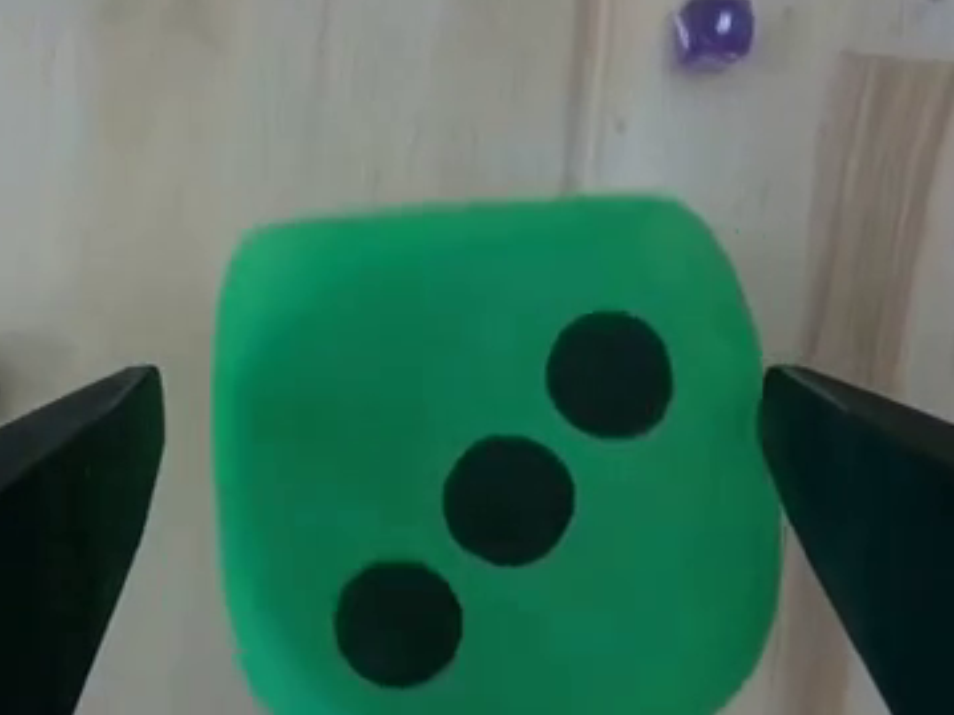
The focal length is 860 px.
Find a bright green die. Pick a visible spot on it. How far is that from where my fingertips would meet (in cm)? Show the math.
Where the fingertips would meet: pixel (467, 397), depth ≈ 11.0 cm
Bright green die: pixel (500, 522), depth ≈ 11.1 cm
Ahead = object depth − fingertip depth = 11.1 − 11.0 = 0.1 cm
Right of the fingertips ≈ 0.5 cm
Down from the fingertips ≈ 1.7 cm
Distance = √(ahead² + right² + down²) = √(0.1² + 0.5² + 1.7²) = 1.8 cm
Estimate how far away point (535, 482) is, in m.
0.11
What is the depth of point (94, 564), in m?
0.09
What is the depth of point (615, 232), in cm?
11.4
